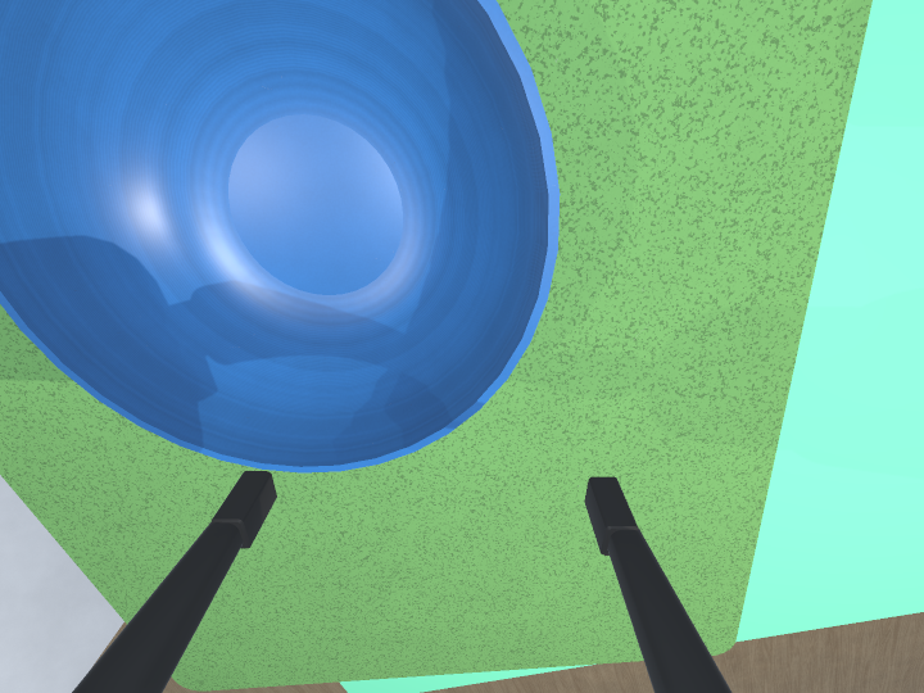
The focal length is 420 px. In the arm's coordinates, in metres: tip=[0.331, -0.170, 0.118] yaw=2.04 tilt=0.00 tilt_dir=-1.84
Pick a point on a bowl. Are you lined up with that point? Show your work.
Bowl: pixel (276, 216)
Where the gripper would land: (438, 415)
Gap right in the picture ≈ -0.067 m
Gap up in the picture ≈ 0.062 m
Picture right, in the arm's axes = (cos(yaw), sin(yaw)) = (cos(2.04), sin(2.04)) = (-0.452, 0.892)
Picture up, in the arm's axes = (-sin(yaw), cos(yaw)) = (-0.892, -0.452)
Move = gap right × picture right + gap up × picture up = -0.067 × (-0.452, 0.892) + 0.062 × (-0.892, -0.452) = (-0.025, -0.088) m
Target = tip + move = (0.331, -0.170) + (-0.025, -0.088) = (0.306, -0.258) m
Length of the move = √((-0.025)² + (-0.088)²) = 0.091 m
Lined up (within 0.02 m)? 0.091 ≥ 0.02, so no
